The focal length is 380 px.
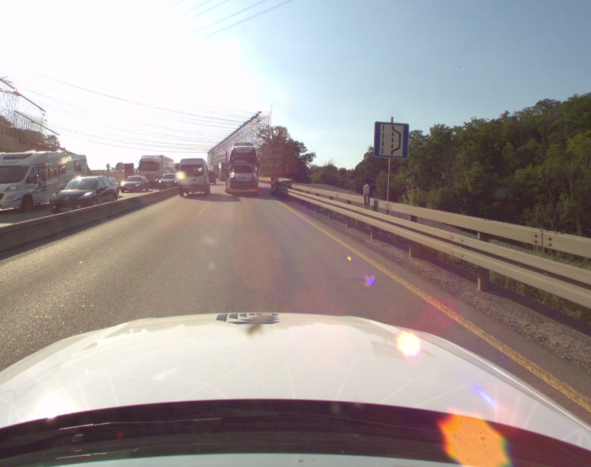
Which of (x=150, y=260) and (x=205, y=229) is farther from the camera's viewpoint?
(x=205, y=229)

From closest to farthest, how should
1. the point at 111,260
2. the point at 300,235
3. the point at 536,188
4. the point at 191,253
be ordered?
1. the point at 111,260
2. the point at 191,253
3. the point at 300,235
4. the point at 536,188

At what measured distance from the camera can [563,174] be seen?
63.2 m

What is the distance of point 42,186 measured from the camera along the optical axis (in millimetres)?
15859

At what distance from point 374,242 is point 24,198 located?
47.5ft

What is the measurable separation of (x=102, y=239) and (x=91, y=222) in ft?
10.7

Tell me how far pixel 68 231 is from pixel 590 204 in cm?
6551

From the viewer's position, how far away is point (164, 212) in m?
15.3

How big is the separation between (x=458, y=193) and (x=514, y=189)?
8061 mm

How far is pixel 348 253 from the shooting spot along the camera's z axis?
755 cm

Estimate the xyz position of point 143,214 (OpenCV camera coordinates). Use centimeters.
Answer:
(-610, -70, 1446)

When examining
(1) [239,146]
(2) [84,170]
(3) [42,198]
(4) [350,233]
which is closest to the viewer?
(4) [350,233]

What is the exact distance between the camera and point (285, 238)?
904 cm

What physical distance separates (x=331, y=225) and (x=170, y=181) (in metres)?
27.9

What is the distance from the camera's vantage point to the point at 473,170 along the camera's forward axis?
232 feet

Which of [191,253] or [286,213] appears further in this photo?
[286,213]

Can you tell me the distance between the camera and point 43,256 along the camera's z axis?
6942mm

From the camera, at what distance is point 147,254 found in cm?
721

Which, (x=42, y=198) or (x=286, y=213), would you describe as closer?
(x=286, y=213)

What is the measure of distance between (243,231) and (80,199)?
827 cm

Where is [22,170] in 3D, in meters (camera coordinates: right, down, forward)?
(-13.65, -2.95, 16.97)

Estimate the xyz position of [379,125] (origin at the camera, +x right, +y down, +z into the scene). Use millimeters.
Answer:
(1918, -2526, 9015)

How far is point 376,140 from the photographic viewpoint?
9.06 m
